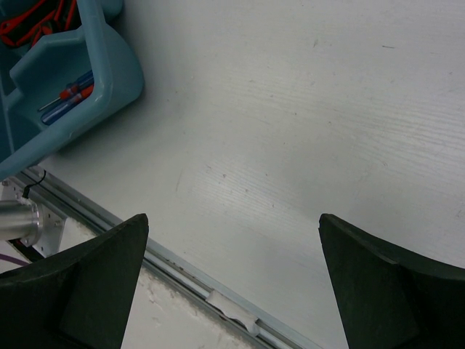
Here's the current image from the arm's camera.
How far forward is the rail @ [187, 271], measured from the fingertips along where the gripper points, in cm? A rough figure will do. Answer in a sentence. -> Along where the gripper points, the separation between its tips and the rail @ [187, 271] is 6 centimeters.
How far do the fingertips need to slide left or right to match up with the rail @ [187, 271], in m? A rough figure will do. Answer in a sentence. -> Measured sideways from the fingers, the position of the rail @ [187, 271] is 0.06 meters to the left.
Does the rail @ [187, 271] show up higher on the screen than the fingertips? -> No.
